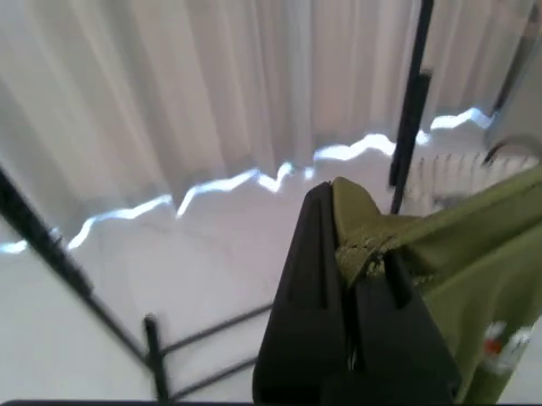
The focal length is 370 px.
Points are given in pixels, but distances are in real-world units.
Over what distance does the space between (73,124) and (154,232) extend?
472 mm

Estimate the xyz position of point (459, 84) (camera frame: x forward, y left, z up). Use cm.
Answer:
(164.3, -88.5, 56.0)

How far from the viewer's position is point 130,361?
111.7 centimetres

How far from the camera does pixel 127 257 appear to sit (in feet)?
4.552

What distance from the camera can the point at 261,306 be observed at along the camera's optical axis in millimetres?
1206

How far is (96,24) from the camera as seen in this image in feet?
3.483

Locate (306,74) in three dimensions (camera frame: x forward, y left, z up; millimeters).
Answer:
(1345, -135, 473)

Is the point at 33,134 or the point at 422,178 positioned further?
the point at 33,134

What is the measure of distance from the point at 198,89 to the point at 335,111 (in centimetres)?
58.6

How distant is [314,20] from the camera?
1.247 m

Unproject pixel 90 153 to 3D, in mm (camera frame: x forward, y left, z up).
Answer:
(1314, 615, 169)

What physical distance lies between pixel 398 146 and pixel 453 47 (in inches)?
38.89

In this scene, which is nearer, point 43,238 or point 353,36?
point 43,238

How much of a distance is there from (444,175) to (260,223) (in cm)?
71.4

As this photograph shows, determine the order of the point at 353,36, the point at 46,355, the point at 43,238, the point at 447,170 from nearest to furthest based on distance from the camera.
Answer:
the point at 43,238
the point at 447,170
the point at 46,355
the point at 353,36

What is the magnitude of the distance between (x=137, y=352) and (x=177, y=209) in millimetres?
694

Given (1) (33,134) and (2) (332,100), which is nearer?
(1) (33,134)

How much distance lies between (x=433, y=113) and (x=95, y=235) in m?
1.575

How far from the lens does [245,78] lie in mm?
1321

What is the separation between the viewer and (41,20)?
101.6cm

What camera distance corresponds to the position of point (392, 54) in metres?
1.430

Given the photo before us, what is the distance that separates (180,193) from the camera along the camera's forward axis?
1.513 m

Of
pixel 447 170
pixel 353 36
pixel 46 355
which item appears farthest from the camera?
pixel 353 36
